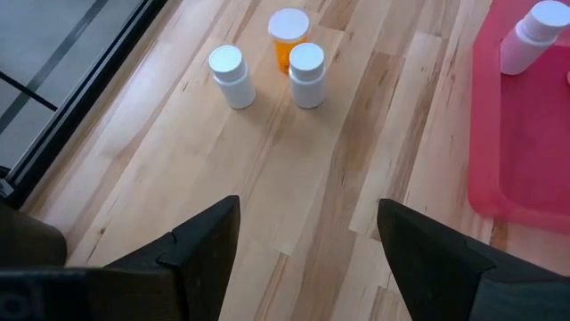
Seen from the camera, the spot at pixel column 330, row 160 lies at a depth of 0.327 m.
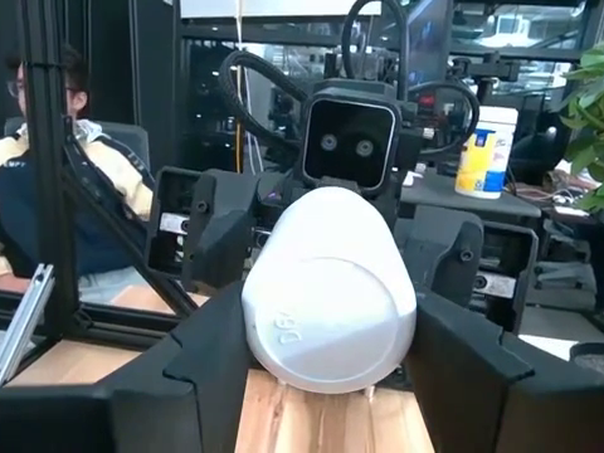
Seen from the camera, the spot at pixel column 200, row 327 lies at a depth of 0.076 m.
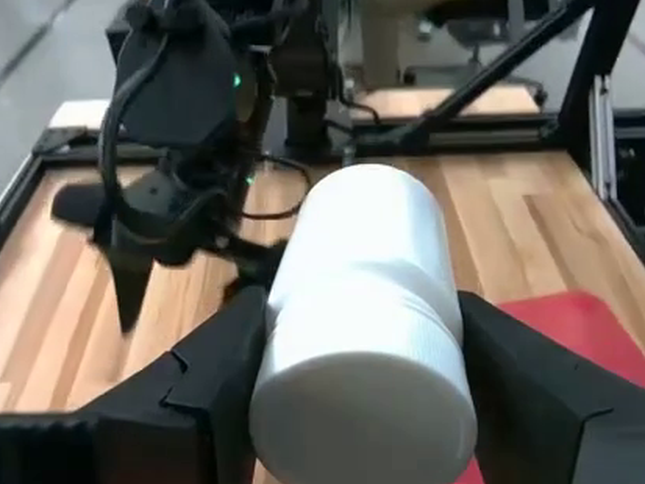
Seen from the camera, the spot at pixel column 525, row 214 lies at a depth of 0.620 m.
